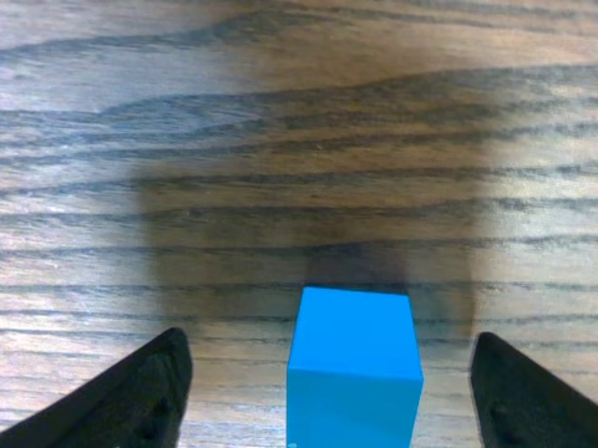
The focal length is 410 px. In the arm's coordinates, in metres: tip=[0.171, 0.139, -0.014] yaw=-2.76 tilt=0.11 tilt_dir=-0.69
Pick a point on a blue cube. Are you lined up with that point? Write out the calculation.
Blue cube: at (354, 335)
Going straight down, the gripper lands at: (329, 353)
Gap right in the image ≈ 0.006 m
Gap up in the image ≈ 0.014 m
Image right, in the arm's axes = (cos(yaw), sin(yaw)) = (cos(-2.76), sin(-2.76)) = (-0.928, -0.372)
Image up, in the arm's axes = (-sin(yaw), cos(yaw)) = (0.372, -0.928)
Move = gap right · image right + gap up · image up = 0.006 · (-0.928, -0.372) + 0.014 · (0.372, -0.928) = (0.000, -0.015) m
Goal = tip + move = (0.171, 0.139) + (0.000, -0.015) = (0.171, 0.124) m
Distance to move = √(0.000² + (-0.015)²) = 0.015 m
Lined up (within 0.02 m)? 0.015 < 0.02, so yes
